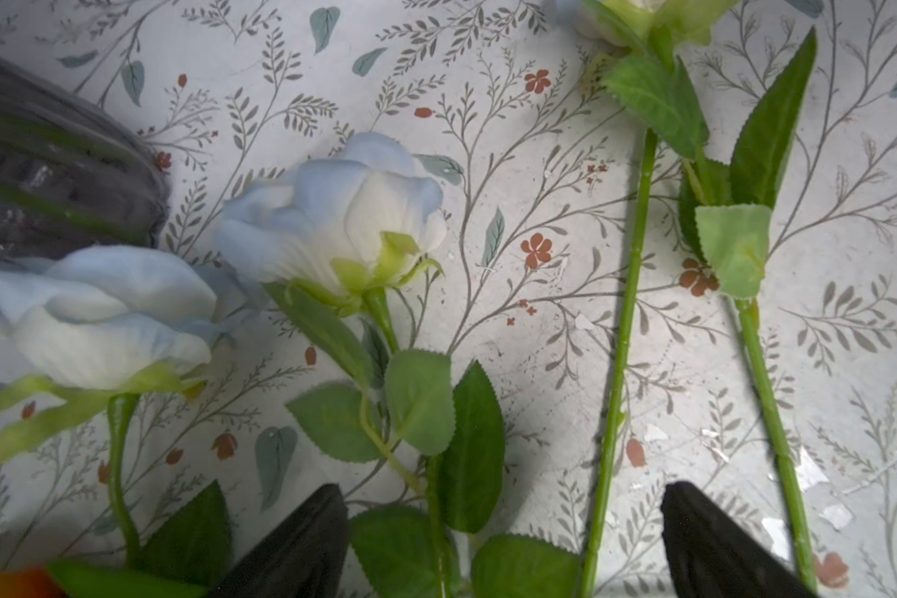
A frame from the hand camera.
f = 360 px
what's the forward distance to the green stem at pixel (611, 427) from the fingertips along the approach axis I'd say 1.9 inches.
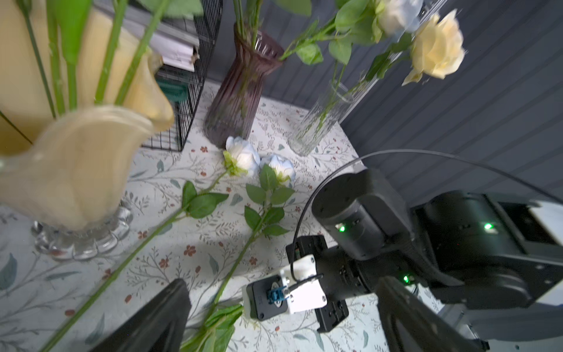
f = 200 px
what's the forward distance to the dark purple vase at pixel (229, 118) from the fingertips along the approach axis I'd say 13.5 inches.
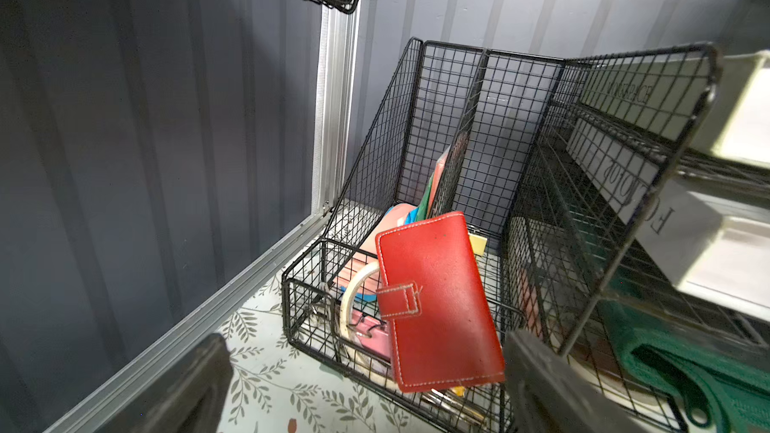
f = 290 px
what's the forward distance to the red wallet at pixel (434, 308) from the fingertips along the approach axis I'd say 3.1 inches.
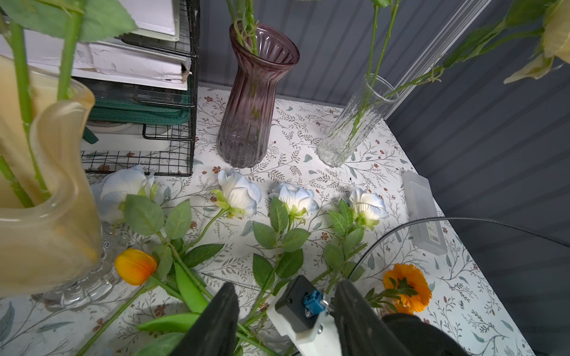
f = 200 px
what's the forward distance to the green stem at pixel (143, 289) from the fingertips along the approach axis I'd say 4.1 inches.
